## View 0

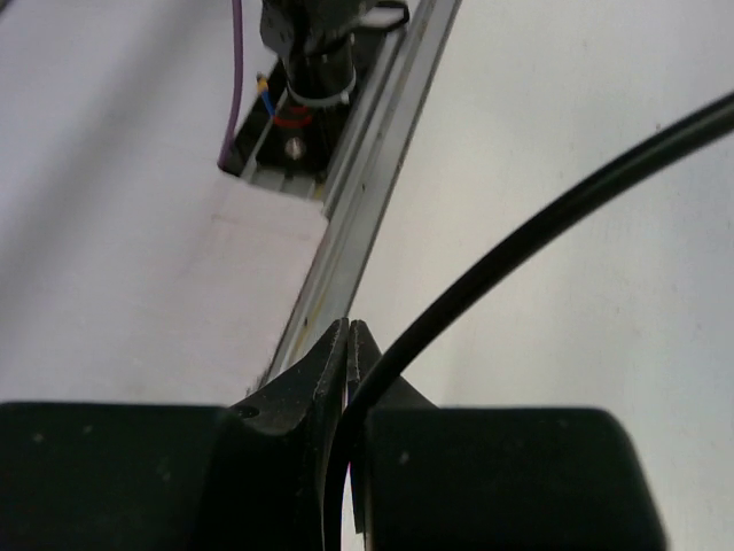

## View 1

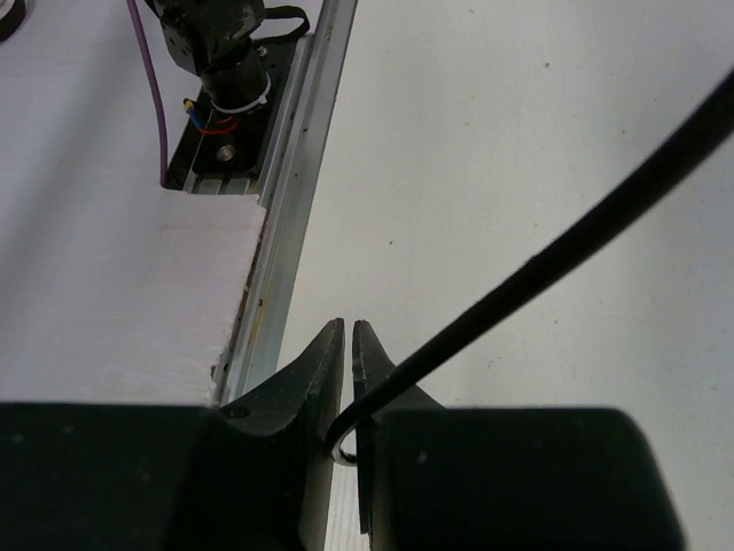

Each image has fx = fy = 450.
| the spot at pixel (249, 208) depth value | 41.4 centimeters. |
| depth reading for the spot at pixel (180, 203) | 43.3 centimeters. |
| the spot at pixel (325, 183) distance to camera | 41.3 centimeters. |
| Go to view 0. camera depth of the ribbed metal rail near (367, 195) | 39.3 centimeters. |
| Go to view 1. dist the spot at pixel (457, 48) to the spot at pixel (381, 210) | 21.5 centimeters. |
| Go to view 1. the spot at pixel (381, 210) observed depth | 38.7 centimeters. |
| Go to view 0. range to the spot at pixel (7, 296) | 37.4 centimeters. |
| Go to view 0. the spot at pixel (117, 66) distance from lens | 49.2 centimeters. |
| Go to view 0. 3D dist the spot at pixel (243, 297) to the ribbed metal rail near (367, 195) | 13.7 centimeters. |
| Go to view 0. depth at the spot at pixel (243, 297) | 35.4 centimeters. |
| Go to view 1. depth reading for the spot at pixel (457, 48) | 46.6 centimeters. |
